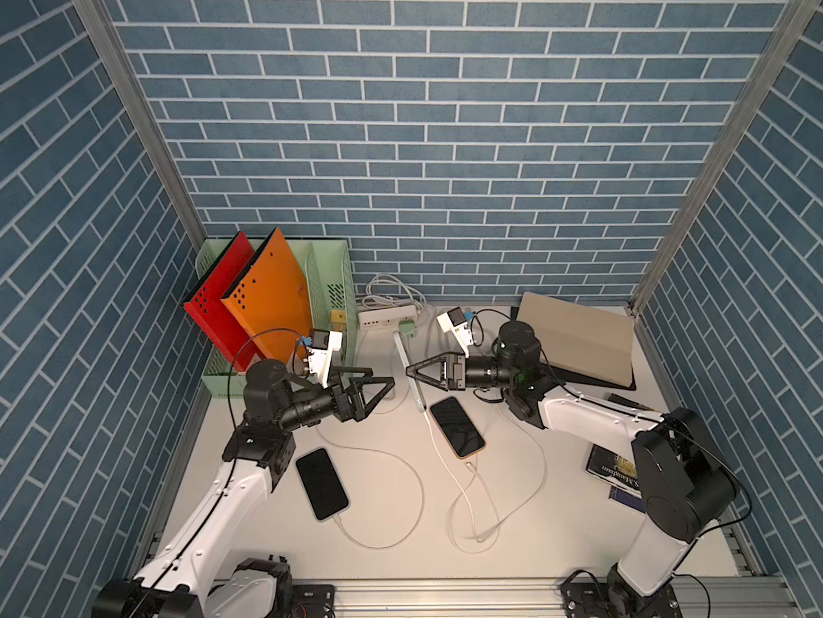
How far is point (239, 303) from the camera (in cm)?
83.5
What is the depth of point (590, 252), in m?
1.144
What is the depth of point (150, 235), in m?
0.905
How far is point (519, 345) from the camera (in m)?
0.673
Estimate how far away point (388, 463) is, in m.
0.932
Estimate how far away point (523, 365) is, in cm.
68.1
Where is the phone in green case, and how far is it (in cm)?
(322, 487), 87.1 cm
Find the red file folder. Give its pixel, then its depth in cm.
(206, 307), 84.3 cm
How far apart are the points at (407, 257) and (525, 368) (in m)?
0.573
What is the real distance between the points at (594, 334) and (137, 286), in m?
1.105
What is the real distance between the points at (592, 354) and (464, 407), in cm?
38.9
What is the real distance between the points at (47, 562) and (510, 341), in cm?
78.2
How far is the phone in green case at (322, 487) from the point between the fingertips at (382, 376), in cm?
30.3
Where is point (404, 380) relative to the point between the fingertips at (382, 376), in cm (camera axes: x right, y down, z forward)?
3.8, 0.7, -0.2
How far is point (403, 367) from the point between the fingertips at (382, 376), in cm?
4.0
